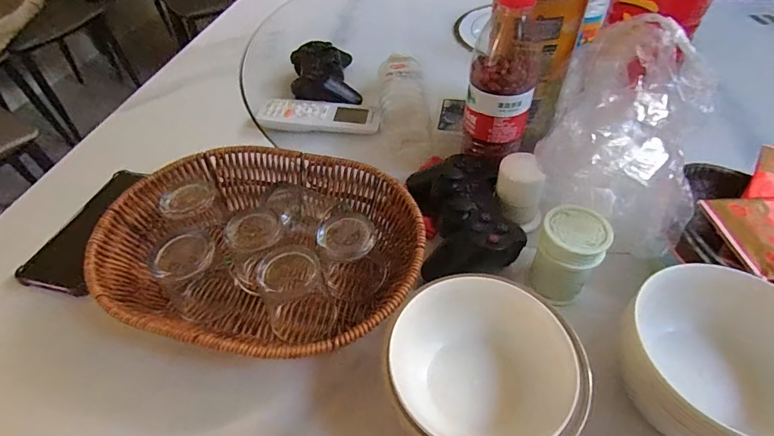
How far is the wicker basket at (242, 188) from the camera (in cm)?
36.6
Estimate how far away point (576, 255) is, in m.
0.320
